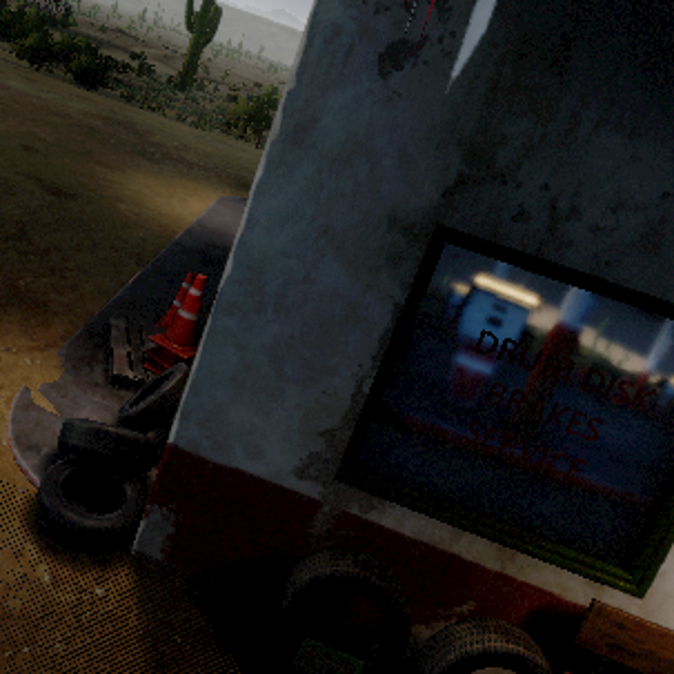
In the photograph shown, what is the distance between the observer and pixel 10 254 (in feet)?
25.8

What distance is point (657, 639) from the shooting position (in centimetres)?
447

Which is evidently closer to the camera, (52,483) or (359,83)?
(359,83)

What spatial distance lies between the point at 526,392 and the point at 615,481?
677mm

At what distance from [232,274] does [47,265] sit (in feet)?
16.4

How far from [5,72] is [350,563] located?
81.5 ft

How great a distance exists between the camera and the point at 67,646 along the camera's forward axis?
381 centimetres

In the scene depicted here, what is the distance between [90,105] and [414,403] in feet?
67.3

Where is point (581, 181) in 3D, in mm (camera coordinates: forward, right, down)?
(3784, 1195, -807)

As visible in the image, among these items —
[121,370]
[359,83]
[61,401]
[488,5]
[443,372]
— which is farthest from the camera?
[121,370]

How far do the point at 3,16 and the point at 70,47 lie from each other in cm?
587

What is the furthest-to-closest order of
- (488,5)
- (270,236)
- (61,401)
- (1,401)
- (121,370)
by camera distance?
(121,370) → (61,401) → (1,401) → (270,236) → (488,5)

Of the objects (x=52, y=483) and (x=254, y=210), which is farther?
(x=52, y=483)

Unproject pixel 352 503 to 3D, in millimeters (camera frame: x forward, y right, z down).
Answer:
(4429, 52, 925)

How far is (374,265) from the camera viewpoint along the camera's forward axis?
394cm

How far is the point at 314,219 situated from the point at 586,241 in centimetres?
136

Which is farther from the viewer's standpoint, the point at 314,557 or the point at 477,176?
the point at 314,557

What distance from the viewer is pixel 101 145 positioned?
50.8ft

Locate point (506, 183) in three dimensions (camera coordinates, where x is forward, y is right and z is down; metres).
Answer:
(3.79, 0.84, -0.81)

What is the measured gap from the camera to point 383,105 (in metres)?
3.64

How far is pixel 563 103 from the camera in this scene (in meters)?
3.65

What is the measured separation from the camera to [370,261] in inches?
155

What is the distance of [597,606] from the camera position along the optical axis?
4.42 meters
